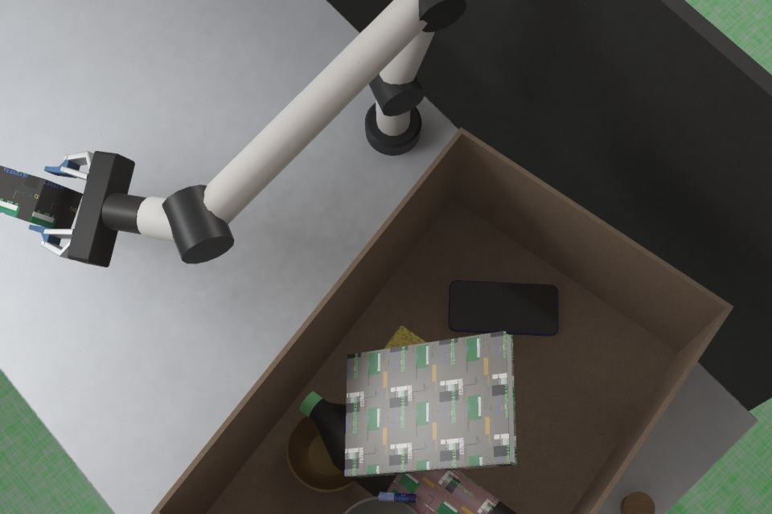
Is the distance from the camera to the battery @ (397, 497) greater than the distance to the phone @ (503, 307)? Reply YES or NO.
NO
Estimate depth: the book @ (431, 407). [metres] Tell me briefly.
Looks like 1.19 metres.
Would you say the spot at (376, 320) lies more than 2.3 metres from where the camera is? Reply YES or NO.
NO
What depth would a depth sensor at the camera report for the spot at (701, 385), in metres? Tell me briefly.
Close to 1.42 metres.
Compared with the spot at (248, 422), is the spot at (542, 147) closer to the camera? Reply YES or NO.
NO
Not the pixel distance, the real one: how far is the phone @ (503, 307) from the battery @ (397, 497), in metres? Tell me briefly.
approx 0.34 metres
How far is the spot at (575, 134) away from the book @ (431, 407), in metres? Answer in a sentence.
It's about 0.55 metres.
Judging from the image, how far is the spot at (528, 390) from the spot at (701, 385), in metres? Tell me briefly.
approx 0.24 metres
